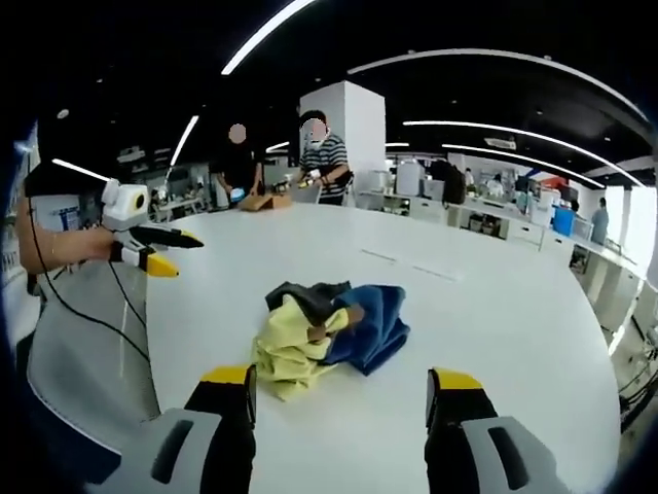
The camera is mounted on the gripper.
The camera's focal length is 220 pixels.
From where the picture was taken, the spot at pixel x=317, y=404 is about 19.4 centimeters away.
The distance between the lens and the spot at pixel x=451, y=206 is 213.2 centimeters.
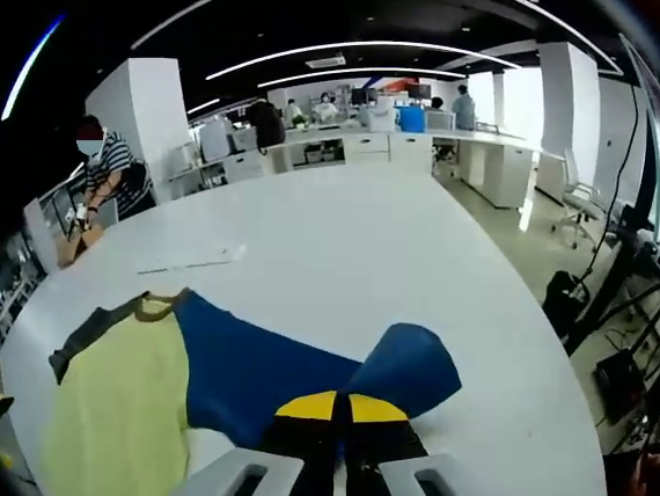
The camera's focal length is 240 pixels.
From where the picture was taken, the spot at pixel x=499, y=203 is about 220.4 centimeters away.
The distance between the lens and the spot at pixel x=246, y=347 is 23.8 centimeters.
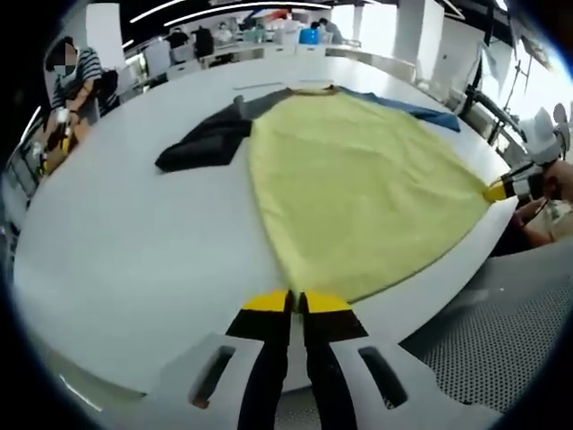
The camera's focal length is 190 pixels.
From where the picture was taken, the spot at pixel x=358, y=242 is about 16.2 centimeters away.
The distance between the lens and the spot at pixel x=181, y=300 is 13.7 centimeters.
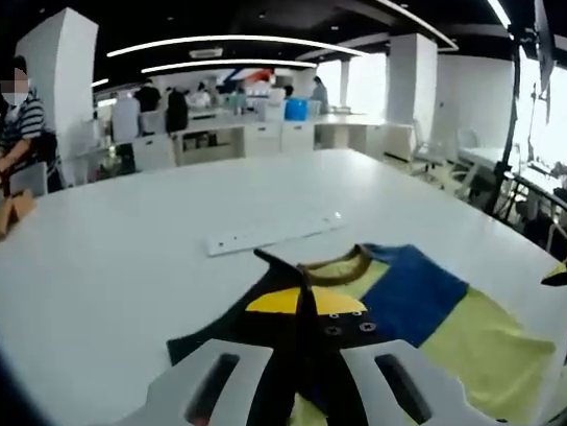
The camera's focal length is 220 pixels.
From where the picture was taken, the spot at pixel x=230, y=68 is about 502.6 centimeters away.
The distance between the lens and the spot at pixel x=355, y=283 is 30.8 centimeters.
